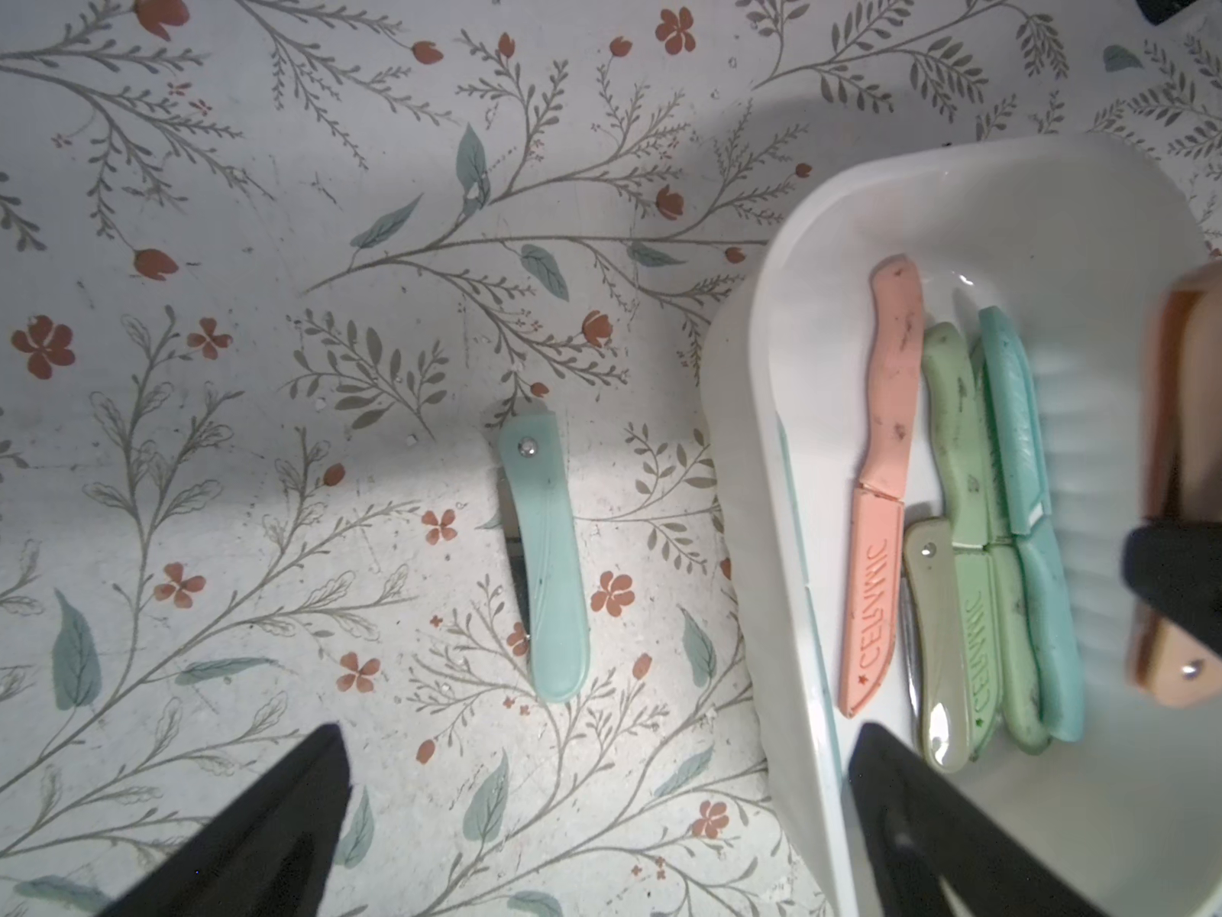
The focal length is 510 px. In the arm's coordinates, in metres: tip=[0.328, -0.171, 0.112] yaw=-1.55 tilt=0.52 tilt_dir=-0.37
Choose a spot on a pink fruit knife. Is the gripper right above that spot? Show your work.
Pink fruit knife: at (869, 628)
Going straight down, the gripper lands at: (544, 614)
Error right in the picture ≈ 0.132 m
Error up in the picture ≈ -0.015 m
Picture right, in the arm's axes = (cos(yaw), sin(yaw)) = (cos(-1.55), sin(-1.55)) = (0.021, -1.000)
Picture up, in the arm's axes = (-sin(yaw), cos(yaw)) = (1.000, 0.021)
Move = error right × picture right + error up × picture up = 0.132 × (0.021, -1.000) + (-0.015) × (1.000, 0.021) = (-0.012, -0.132) m
New position = tip + move = (0.328, -0.171) + (-0.012, -0.132) = (0.316, -0.303) m
Distance to move = √((-0.012)² + (-0.132)²) = 0.133 m
Lined up (within 0.02 m)? 0.133 ≥ 0.02, so no
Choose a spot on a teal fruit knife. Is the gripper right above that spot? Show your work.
Teal fruit knife: at (1007, 367)
Going straight down, the gripper lands at: (544, 614)
Error right in the picture ≈ 0.188 m
Error up in the picture ≈ 0.084 m
Picture right, in the arm's axes = (cos(yaw), sin(yaw)) = (cos(-1.55), sin(-1.55)) = (0.021, -1.000)
Picture up, in the arm's axes = (-sin(yaw), cos(yaw)) = (1.000, 0.021)
Move = error right × picture right + error up × picture up = 0.188 × (0.021, -1.000) + 0.084 × (1.000, 0.021) = (0.088, -0.186) m
New position = tip + move = (0.328, -0.171) + (0.088, -0.186) = (0.416, -0.357) m
Distance to move = √(0.088² + (-0.186)²) = 0.206 m
Lined up (within 0.02 m)? 0.206 ≥ 0.02, so no
